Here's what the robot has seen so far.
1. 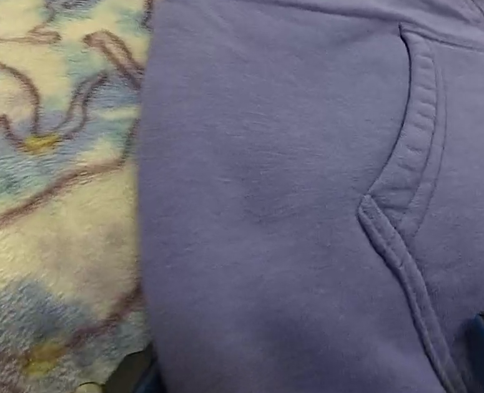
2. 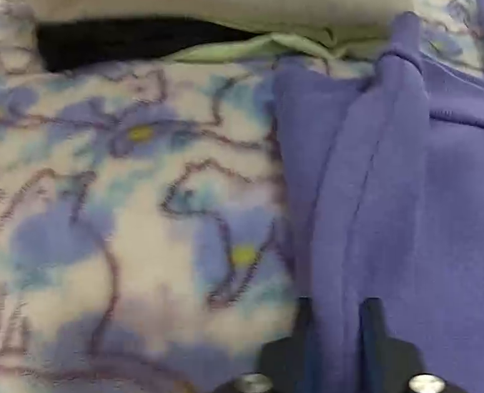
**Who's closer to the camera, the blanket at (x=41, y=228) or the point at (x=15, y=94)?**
The blanket at (x=41, y=228)

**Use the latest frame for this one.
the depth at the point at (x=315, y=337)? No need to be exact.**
~10 centimetres

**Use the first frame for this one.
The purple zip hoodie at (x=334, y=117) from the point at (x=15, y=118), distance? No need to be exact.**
~12 centimetres

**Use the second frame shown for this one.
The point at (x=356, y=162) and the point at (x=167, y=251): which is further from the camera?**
The point at (x=167, y=251)

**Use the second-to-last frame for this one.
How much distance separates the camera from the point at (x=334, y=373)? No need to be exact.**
~9 centimetres

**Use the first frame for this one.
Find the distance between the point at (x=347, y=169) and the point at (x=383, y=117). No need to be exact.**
~4 centimetres

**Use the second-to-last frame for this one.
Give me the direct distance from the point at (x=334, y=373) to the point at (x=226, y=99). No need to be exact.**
~10 centimetres

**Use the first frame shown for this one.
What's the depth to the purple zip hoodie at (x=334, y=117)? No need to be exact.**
~14 centimetres

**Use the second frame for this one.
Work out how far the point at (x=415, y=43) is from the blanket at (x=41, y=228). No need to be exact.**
~21 centimetres

